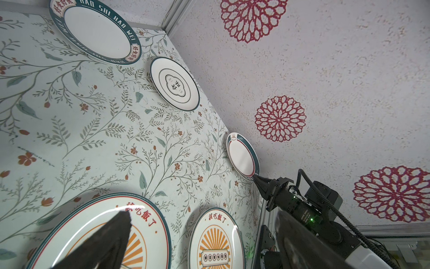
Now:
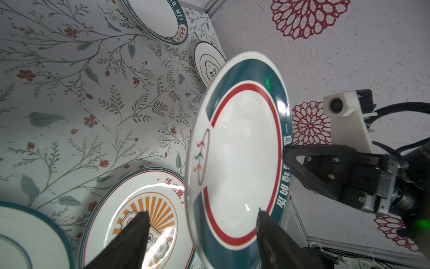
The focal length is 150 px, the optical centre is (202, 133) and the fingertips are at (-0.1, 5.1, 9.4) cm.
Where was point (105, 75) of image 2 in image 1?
[45, 107]
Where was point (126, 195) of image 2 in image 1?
[76, 230]
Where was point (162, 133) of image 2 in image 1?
[121, 155]
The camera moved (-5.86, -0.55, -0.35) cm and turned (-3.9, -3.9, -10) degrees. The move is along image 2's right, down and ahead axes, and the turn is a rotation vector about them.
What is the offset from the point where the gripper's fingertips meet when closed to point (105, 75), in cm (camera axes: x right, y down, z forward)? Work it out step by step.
Same point in image 1: (45, 107)
Lens distortion: small
Without the rotation = (45, 107) rotated by (3.9, 3.9, 10) degrees = (69, 73)
Shift in x = 69 - 105 = -36 px
Pixels from centre = 69 - 202 = -133 px
Depth = (focal length · move right - pixels from centre · move ahead) / shift = (150 · (-5.86) - (-133) · (-0.35)) / (-36) = (-879 - 46.55) / (-36) = -925.55 / (-36) = 25.7 cm
Right of the camera ≈ -16.5 cm
Down from the camera ≈ -9.2 cm
Offset = (right, down, depth) - fingertips = (-16.5, -9.2, 25.7) - (-0.1, 5.1, 9.4) = (-16.4, -14.3, 16.3) cm
If I closed now, would that point be between the fingertips? no
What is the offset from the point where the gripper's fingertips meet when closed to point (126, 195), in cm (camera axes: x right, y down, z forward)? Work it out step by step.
Same point in image 1: (76, 230)
Lens distortion: small
Without the rotation = (76, 230) rotated by (3.9, 3.9, 10) degrees = (84, 191)
Shift in x = 84 - 126 = -42 px
Pixels from centre = 84 - 202 = -118 px
Depth = (focal length · move right - pixels from centre · move ahead) / shift = (150 · (-5.86) - (-118) · (-0.35)) / (-42) = (-879 - 41.3) / (-42) = -920.3 / (-42) = 21.9 cm
Right of the camera ≈ -11.0 cm
Down from the camera ≈ 8.5 cm
Offset = (right, down, depth) - fingertips = (-11.0, 8.5, 21.9) - (-0.1, 5.1, 9.4) = (-10.9, 3.4, 12.5) cm
If I closed now, would that point be between the fingertips? no
